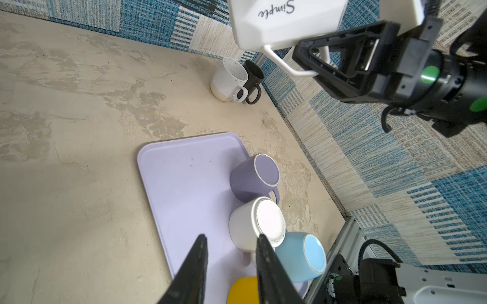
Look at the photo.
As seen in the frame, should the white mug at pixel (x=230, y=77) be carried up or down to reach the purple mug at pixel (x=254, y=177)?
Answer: down
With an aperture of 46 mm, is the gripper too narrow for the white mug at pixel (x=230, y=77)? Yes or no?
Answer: Yes.
